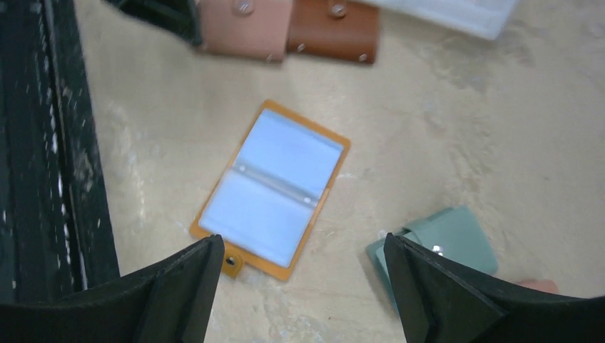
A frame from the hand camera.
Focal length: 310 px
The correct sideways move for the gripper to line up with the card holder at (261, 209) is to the left.
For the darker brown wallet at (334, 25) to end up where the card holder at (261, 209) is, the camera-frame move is 77mm left, 209mm down and 63mm back.
